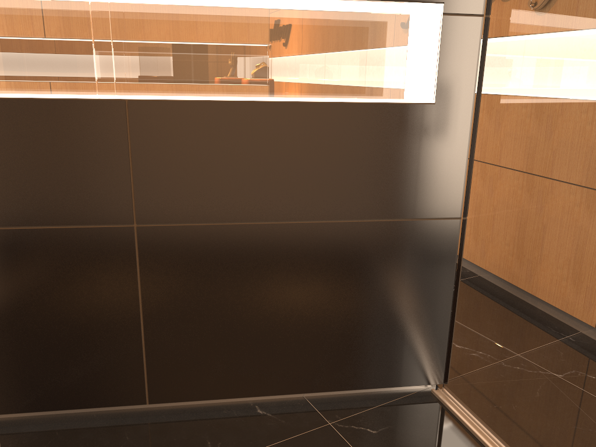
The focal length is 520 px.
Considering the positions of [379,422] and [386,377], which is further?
[386,377]

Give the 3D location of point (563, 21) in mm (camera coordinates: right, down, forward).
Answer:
(911, -695, 1773)

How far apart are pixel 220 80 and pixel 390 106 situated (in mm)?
719

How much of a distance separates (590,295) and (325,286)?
1.08 m

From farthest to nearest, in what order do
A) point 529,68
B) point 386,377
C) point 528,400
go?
point 386,377
point 528,400
point 529,68

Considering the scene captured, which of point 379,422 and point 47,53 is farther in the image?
point 379,422

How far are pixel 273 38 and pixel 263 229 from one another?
80 centimetres

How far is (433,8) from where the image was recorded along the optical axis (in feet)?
6.96

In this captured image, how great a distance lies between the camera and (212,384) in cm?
245

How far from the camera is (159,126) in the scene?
6.85 ft

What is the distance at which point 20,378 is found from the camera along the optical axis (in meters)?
2.30

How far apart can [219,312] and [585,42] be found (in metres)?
1.77

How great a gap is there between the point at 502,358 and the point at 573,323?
1.45 feet

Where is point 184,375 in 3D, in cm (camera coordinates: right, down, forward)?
(-53, 71, 241)

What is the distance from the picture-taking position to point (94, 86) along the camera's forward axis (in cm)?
202

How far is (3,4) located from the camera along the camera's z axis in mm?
1896

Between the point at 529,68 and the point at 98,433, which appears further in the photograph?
the point at 98,433

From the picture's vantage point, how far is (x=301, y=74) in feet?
6.95

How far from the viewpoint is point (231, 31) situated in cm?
203

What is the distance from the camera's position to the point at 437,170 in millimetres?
2315

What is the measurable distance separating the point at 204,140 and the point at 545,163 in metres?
1.32

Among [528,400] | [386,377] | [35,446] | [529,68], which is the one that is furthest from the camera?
[386,377]

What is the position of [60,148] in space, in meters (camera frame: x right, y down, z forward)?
(-0.95, -0.30, 2.06)
